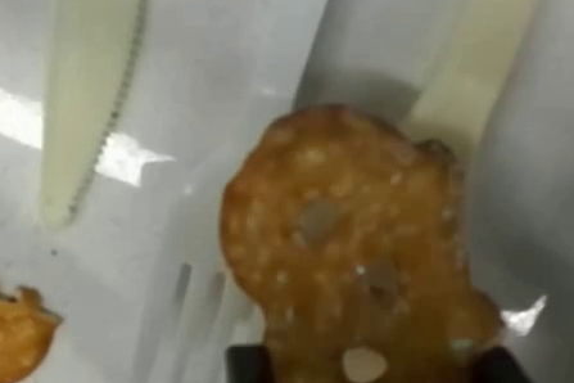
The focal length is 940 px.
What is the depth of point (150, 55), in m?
0.174
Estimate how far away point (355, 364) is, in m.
0.162
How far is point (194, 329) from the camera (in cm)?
19.1
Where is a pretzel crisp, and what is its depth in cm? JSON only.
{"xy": [338, 240], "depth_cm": 15.7}
